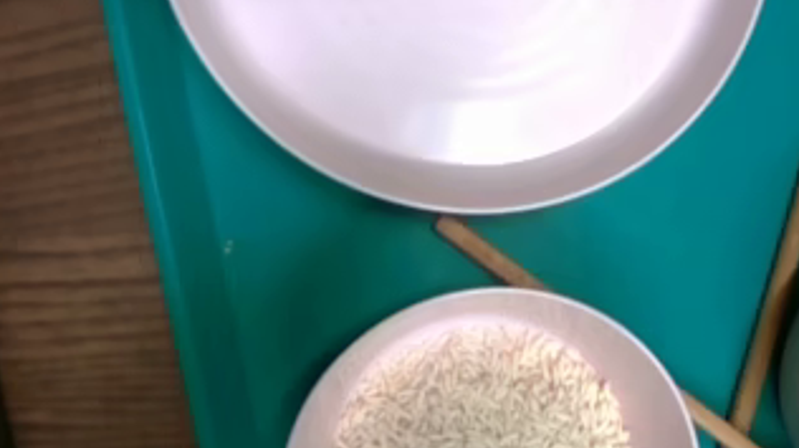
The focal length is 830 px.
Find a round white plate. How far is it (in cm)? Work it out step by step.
Pixel: (466, 24)
Edge pixels: (188, 37), (747, 37)
Apparent span = 747 − 188 = 559 px
True span ≈ 16.6 cm
Distance = focal length × true span / apparent span = 830 × 16.6 / 559 = 24.6 cm
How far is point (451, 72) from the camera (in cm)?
25.7
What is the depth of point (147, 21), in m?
0.239
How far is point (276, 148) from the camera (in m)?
0.256
